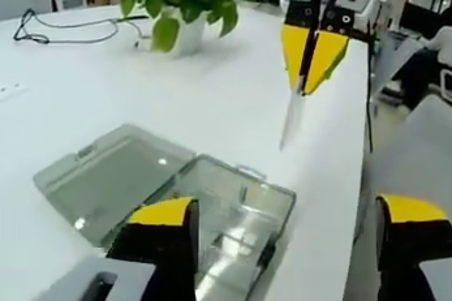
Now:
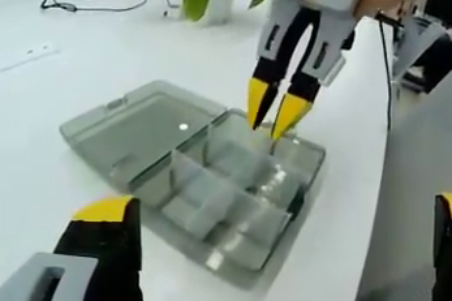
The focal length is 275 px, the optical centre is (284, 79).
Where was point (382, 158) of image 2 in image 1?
[357, 191]
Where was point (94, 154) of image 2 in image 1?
[67, 205]
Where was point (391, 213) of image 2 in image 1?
[367, 248]
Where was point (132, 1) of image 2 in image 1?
[103, 32]
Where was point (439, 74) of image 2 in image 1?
[417, 87]
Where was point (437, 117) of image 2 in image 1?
[411, 147]
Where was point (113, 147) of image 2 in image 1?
[85, 199]
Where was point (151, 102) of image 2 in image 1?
[121, 147]
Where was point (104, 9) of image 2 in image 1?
[76, 41]
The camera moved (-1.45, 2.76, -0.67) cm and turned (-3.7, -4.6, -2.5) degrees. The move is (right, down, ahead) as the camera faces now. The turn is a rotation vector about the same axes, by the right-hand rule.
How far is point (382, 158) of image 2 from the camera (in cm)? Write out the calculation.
Match in image 1: (357, 191)
Lens distortion: too large to triangulate
Depth by eye ≈ 36.9 cm
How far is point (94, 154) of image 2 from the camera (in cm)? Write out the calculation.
Match in image 1: (67, 205)
Lens distortion: too large to triangulate
Depth by eye ≈ 20.2 cm
